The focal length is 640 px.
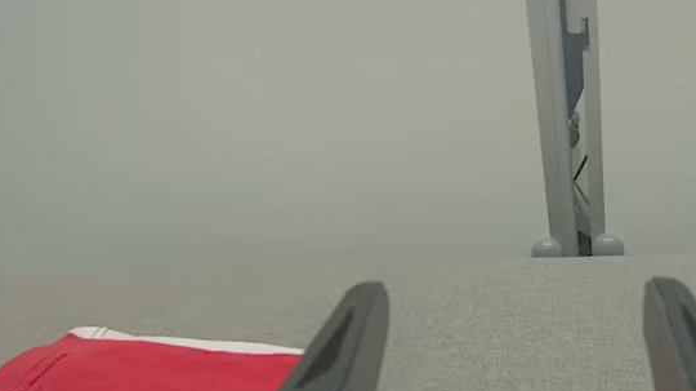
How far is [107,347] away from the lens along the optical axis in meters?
0.36

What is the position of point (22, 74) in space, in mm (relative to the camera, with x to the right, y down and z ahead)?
(-391, -147, 916)

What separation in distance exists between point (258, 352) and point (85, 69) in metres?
0.64

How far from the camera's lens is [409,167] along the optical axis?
0.79 m

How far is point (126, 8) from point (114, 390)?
1.974 ft

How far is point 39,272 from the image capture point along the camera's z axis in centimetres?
105.3

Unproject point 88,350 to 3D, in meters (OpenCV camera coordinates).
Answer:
(-0.128, 0.080, 0.358)

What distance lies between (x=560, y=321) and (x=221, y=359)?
0.20 meters

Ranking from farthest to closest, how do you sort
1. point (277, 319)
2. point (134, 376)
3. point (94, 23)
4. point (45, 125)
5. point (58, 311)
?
point (45, 125) > point (94, 23) > point (58, 311) > point (277, 319) > point (134, 376)

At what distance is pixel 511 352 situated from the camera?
0.36 m

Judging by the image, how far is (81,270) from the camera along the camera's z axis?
1027mm

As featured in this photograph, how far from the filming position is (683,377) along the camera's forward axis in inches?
2.89

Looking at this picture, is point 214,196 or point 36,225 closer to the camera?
point 214,196

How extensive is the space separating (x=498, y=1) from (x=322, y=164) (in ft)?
0.97

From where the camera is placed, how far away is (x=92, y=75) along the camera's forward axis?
88.5 centimetres

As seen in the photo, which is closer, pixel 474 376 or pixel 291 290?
pixel 474 376

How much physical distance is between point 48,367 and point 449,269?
0.900ft

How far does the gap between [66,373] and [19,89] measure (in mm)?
679

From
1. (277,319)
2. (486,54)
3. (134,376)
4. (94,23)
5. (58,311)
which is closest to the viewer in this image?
(134,376)

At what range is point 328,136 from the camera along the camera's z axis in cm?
81.3

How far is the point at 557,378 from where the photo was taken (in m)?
0.33

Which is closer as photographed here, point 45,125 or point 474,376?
point 474,376

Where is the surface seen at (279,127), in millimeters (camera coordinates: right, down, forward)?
(-78, -82, 829)
